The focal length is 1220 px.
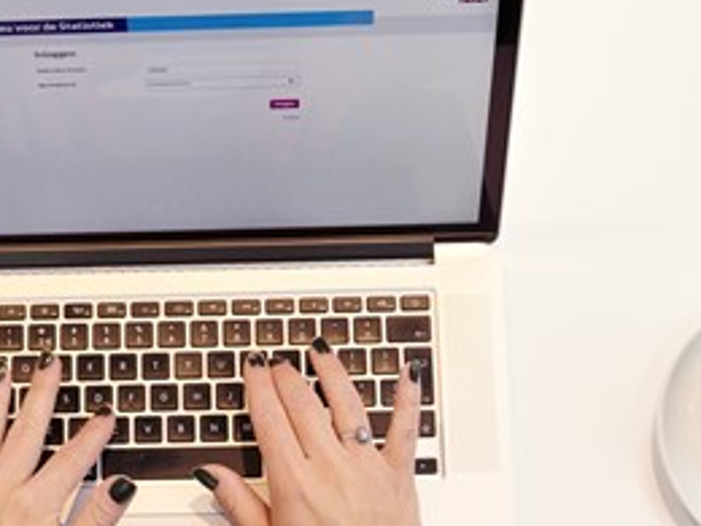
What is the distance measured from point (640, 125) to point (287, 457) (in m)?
0.35

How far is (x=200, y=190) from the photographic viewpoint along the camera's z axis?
787 mm

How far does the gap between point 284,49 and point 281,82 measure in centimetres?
3

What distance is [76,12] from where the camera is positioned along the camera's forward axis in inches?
26.0

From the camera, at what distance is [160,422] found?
2.64 ft

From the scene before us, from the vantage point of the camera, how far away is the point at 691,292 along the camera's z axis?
34.9 inches

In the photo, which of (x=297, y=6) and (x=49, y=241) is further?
(x=49, y=241)

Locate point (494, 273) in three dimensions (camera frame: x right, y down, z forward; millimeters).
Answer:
(95, 6, 849)

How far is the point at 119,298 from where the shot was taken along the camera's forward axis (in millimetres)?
815

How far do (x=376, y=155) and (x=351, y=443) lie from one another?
185 mm

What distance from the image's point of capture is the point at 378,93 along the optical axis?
74cm

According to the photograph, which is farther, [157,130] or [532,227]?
[532,227]

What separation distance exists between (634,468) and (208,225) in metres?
0.32

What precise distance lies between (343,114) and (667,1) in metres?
0.31

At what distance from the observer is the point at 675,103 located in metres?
0.91

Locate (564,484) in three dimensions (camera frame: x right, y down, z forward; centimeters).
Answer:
(14, 14, 85)

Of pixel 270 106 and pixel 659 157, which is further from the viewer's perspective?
pixel 659 157

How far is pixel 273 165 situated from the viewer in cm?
78

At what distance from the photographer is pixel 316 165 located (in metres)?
0.79

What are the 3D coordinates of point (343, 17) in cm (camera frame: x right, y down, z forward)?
(0, -14, 69)

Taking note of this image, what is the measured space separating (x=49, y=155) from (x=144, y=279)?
12cm
